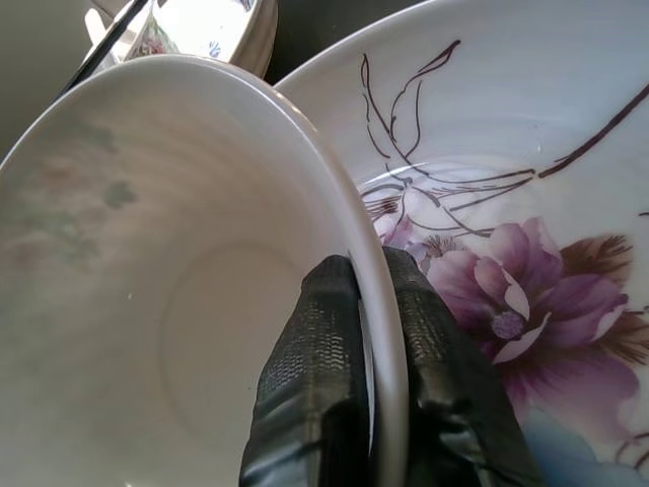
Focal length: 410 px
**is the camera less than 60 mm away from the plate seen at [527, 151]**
No

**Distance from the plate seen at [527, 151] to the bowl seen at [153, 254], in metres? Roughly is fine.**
Approximately 0.12 m

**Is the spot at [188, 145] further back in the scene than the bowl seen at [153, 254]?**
No

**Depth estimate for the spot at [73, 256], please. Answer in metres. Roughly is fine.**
Approximately 0.12 m

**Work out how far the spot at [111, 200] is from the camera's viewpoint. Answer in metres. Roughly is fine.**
Approximately 0.12 m

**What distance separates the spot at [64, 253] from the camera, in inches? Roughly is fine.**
Approximately 5 in

